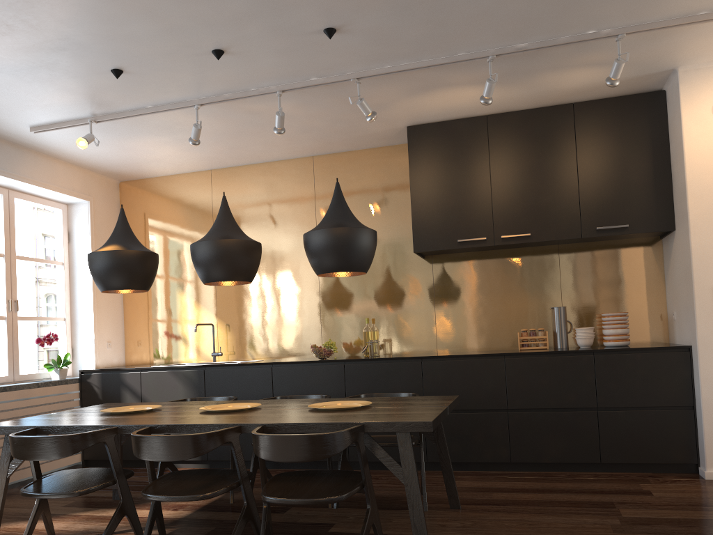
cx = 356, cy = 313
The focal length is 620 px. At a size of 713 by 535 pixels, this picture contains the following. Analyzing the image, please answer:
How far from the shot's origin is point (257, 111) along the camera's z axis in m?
4.61

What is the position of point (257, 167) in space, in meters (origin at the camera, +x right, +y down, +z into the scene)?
(-0.95, -1.42, 5.96)

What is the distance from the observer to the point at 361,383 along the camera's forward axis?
4.91 meters

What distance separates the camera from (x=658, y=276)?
4987 mm

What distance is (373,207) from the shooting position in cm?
564

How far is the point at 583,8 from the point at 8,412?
4911mm

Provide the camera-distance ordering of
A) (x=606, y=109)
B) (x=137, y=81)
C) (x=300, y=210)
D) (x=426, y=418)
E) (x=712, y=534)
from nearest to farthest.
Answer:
(x=426, y=418) → (x=712, y=534) → (x=137, y=81) → (x=606, y=109) → (x=300, y=210)

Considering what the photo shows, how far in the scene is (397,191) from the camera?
18.3 feet

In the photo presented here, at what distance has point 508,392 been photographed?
15.1 feet

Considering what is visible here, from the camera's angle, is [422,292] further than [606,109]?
Yes

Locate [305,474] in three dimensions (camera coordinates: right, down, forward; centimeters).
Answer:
(-25, 78, 298)

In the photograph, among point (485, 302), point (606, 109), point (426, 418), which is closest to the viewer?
point (426, 418)

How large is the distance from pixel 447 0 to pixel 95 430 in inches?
111

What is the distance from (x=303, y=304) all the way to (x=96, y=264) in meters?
2.42

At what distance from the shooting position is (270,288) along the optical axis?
5899mm

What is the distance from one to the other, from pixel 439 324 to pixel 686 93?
2.53m

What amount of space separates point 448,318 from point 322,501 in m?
3.10

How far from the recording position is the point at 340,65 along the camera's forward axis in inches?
154

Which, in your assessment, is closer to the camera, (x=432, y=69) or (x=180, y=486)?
(x=180, y=486)

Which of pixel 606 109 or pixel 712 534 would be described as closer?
pixel 712 534

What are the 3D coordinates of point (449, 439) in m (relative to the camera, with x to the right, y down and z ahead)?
(0.71, 0.96, 4.71)

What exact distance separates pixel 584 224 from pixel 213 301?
137 inches

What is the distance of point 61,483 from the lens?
3.13 meters
